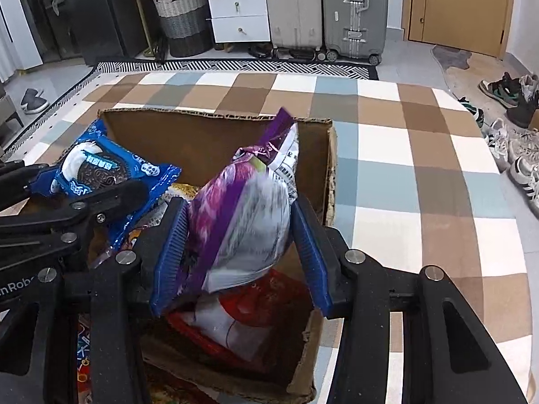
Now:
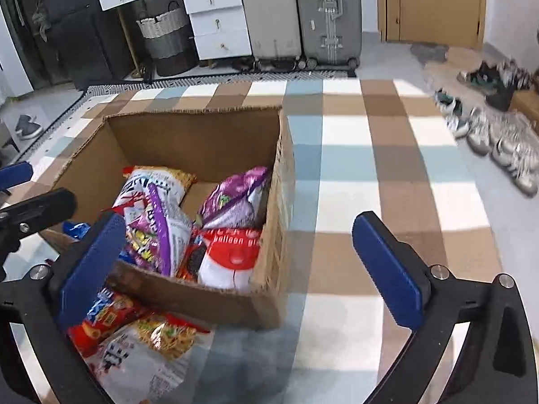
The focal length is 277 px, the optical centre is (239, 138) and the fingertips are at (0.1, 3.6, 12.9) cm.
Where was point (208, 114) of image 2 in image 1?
[232, 120]
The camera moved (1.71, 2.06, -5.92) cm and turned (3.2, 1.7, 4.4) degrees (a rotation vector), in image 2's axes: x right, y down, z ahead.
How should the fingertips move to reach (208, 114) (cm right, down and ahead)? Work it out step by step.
Match in image 1: (232, 120)
Lens distortion: small
Without the rotation = (232, 120) rotated by (-3.2, -1.7, -4.4) degrees = (223, 136)
Disparity in y = 136 − 114 = 22 px
Pixels from centre = 136 − 138 = -2 px
Depth = (focal length × move down − pixels from centre × move ahead) ÷ disparity = (277 × 2.06 − (-2) × (-5.92)) ÷ 22 = (570.62 − 11.84) ÷ 22 = 558.78 ÷ 22 = 25.4 cm
Right of the camera = (x − centre x) × depth ÷ focal length = (208 − 239) × 25.4 ÷ 277 = -2.8 cm
Down from the camera = (y − centre y) × depth ÷ focal length = (114 − 138) × 25.4 ÷ 277 = -2.2 cm
From the fingertips = (right, down, depth) − fingertips = (-2.8, -2.2, 25.4) − (0.1, 3.6, 12.9) = (-2.9, -5.8, 12.5) cm
Between the fingers? no
